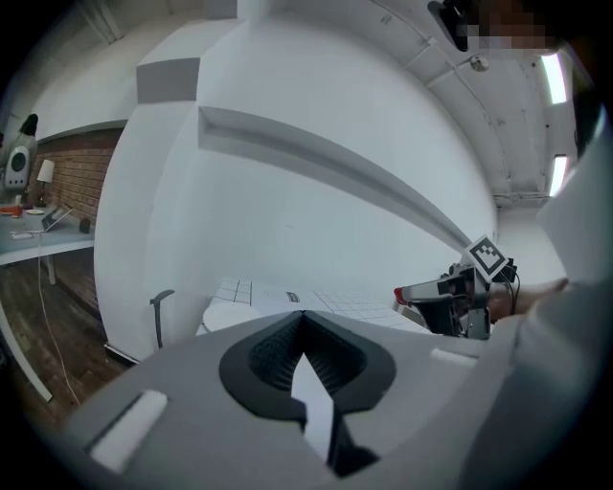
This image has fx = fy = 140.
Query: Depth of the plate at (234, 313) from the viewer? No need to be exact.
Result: 34 centimetres
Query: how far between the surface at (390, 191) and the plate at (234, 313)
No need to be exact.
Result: 109 centimetres
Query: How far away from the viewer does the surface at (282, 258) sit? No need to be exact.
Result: 74 centimetres
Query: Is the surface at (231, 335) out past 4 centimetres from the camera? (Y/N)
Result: Y
